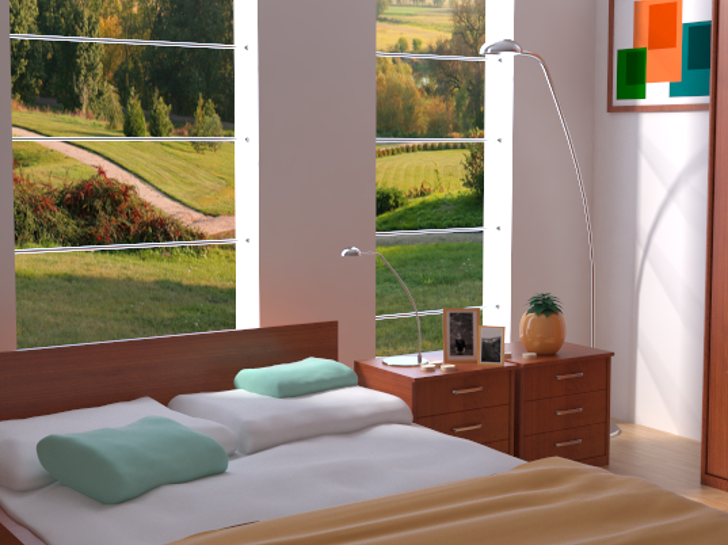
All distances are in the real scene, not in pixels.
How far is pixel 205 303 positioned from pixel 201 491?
11.6 ft

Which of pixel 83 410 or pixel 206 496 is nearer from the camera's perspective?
pixel 206 496

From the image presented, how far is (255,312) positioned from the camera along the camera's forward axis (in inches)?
176

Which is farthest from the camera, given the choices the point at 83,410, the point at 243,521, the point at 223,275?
the point at 223,275

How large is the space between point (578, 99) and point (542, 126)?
0.76 feet

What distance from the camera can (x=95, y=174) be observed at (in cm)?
621

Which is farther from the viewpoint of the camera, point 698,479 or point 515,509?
point 698,479

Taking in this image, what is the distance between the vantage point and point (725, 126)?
406 centimetres

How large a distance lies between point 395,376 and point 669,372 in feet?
4.83

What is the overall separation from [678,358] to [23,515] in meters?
2.90

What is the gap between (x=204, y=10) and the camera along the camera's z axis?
637 centimetres

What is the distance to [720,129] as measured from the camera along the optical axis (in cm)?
408

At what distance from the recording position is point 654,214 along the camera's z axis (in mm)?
4987

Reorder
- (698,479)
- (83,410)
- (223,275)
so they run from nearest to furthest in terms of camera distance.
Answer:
(83,410) < (698,479) < (223,275)

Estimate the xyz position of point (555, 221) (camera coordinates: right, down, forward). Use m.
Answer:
(0.83, -0.22, 5.18)

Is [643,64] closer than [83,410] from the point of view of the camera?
No

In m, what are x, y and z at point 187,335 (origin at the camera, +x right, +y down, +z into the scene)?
(-0.59, 0.21, 4.02)

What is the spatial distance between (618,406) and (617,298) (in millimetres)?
468

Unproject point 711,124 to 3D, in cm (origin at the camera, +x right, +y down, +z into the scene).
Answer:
(120, -51, 411)

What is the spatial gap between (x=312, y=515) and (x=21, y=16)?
396cm

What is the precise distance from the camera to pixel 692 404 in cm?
487

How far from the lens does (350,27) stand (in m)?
4.54

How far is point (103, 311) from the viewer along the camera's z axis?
631 centimetres
